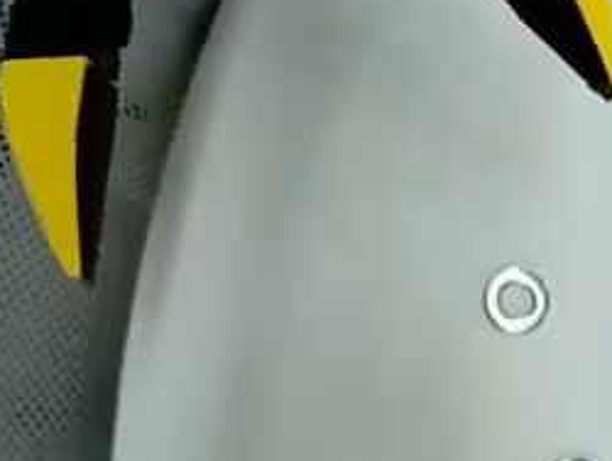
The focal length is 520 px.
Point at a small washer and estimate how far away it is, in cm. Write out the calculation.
Location: (512, 278)
Edges: (493, 278), (538, 323)
Size in the image = √((538 − 493)² + (323 − 278)²) = 64 px
Real size ≈ 1.9 cm
Distance from the camera = focal length × real size ÷ size in the image = 520 × 1.9 ÷ 64 = 15.4 cm
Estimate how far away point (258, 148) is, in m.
0.169
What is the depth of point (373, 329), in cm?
15.1
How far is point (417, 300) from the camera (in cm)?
15.3
